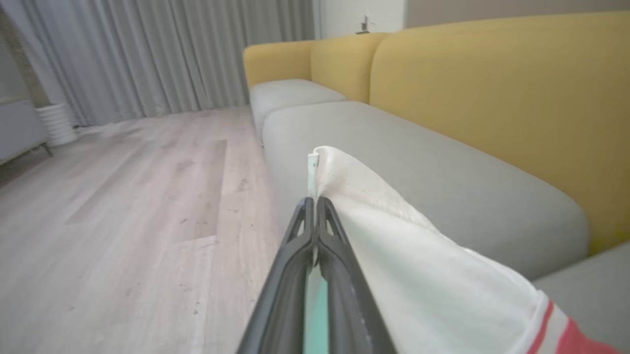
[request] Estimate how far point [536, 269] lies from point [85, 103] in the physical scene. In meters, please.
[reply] Around 3.883 m.
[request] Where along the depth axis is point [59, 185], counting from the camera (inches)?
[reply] Around 56.2 in.
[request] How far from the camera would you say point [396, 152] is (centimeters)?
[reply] Around 62.5 cm.
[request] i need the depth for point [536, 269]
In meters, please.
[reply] Around 0.389 m.
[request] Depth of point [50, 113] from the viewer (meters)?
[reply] Around 1.977 m.
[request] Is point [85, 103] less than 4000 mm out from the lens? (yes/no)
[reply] Yes.
